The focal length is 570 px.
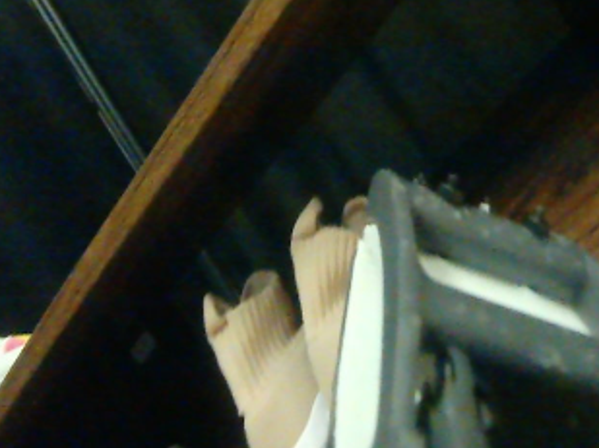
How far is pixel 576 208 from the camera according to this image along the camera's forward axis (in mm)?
213

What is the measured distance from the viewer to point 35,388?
32.0 centimetres

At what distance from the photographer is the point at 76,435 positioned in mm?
434

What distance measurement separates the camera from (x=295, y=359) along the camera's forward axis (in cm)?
24.9

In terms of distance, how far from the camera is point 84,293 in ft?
0.862

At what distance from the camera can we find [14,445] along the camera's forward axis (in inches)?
14.74

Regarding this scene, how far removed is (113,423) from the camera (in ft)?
1.449

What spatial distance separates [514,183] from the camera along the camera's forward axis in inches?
11.09

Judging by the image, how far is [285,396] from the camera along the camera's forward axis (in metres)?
0.243
